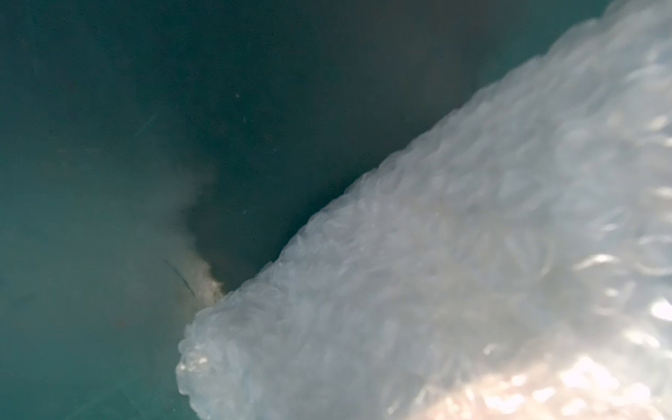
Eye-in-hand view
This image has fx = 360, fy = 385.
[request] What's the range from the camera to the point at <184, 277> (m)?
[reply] approximately 0.132 m
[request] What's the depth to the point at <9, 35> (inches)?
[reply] approximately 3.7 in
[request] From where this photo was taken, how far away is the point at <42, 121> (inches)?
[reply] approximately 4.0 in
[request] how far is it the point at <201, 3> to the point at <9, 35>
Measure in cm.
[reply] approximately 5.0 cm
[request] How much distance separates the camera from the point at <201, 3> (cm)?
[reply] approximately 9.9 cm
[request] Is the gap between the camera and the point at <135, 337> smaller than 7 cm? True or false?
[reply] false
